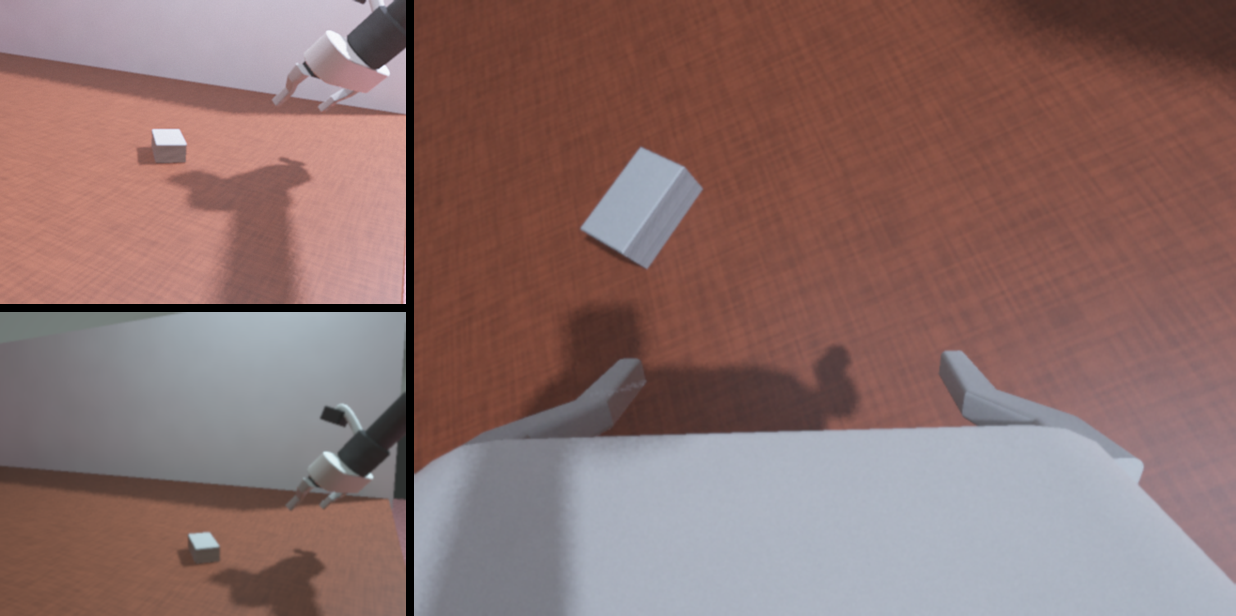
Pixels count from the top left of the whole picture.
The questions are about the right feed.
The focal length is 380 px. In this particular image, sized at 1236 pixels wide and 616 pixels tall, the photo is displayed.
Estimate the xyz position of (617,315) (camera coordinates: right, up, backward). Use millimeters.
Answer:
(-135, -5, -250)

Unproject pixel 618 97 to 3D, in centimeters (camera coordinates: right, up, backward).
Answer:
(-16.5, 16.8, -30.7)

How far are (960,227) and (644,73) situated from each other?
28.0 centimetres

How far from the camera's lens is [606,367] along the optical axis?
0.788ft

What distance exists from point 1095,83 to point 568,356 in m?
0.370

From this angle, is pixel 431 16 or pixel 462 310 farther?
pixel 431 16

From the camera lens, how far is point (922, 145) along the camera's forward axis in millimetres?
244

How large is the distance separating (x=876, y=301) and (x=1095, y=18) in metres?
0.235

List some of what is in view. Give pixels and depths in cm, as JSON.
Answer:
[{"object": "block", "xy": [642, 207], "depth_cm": 23.8}]

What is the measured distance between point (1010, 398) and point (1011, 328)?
0.106m

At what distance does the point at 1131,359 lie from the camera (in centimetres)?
18.8

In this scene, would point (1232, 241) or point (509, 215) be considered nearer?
point (1232, 241)

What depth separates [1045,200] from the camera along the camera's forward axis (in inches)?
8.61

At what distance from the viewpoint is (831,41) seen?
0.929 feet

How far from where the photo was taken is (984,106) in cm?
24.4

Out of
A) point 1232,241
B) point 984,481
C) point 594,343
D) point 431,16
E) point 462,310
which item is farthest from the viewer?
point 431,16

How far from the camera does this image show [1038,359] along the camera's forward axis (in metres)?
0.196

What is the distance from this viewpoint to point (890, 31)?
10.85 inches
